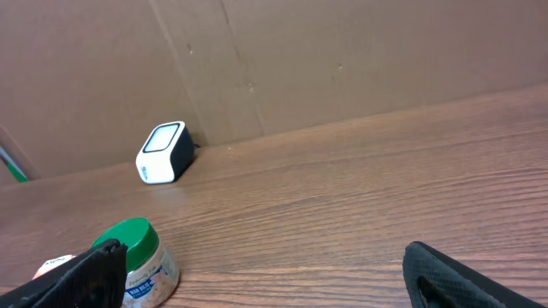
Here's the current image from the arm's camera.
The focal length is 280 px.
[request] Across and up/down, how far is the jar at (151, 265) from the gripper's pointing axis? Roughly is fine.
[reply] 13 centimetres left / 16 centimetres down
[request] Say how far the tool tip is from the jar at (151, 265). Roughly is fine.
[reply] 25 centimetres
